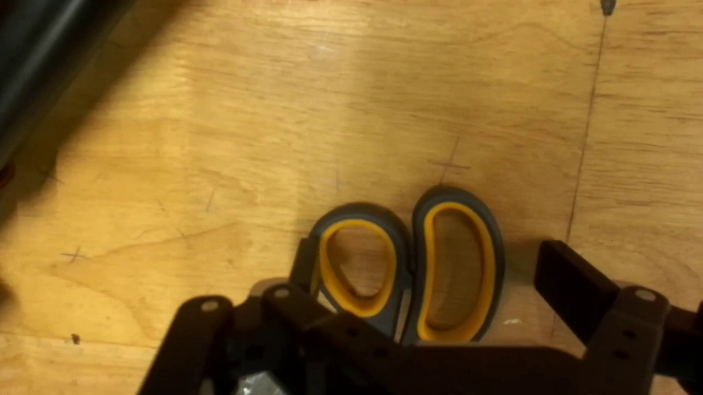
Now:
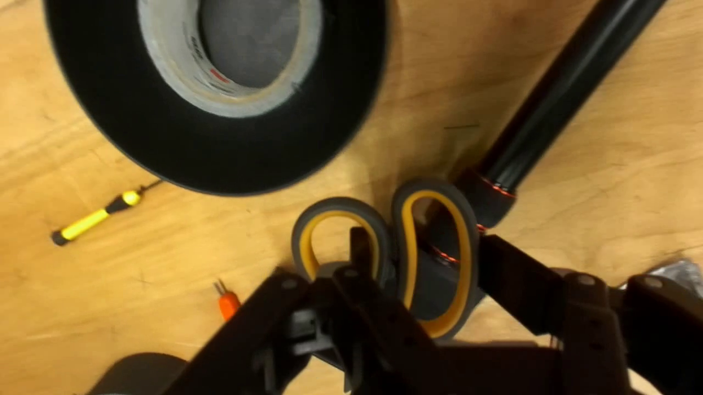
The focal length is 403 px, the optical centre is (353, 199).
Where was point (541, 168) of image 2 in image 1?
[99, 169]
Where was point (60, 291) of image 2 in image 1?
out of view
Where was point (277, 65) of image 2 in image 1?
out of view
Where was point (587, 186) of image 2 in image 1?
[164, 220]
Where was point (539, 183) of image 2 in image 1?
[97, 192]
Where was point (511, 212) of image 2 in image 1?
[59, 223]
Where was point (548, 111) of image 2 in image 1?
out of view
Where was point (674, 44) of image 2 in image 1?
[291, 40]
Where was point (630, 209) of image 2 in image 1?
[221, 277]
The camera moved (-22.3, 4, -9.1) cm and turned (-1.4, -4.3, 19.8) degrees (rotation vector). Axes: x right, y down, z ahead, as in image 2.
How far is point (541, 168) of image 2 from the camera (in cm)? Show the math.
Same point in image 1: (99, 169)
Lens distortion: small
Without the rotation = (99, 169) rotated by (1.4, 4.3, -19.8) degrees = (142, 240)
Shift in x = 142 - 541 = -399 px
Pixels from centre = 142 - 353 = -211 px
Depth = (focal length * move right - pixels from centre * move ahead) / shift = (403 * (-22.3) - (-211) * (-9.1)) / (-399) = (-8986.9 - 1920.1) / (-399) = -10907 / (-399) = 27.3 cm
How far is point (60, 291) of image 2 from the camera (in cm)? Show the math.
Same point in image 1: out of view, so can't triangulate
Estimated depth ≈ 34.8 cm
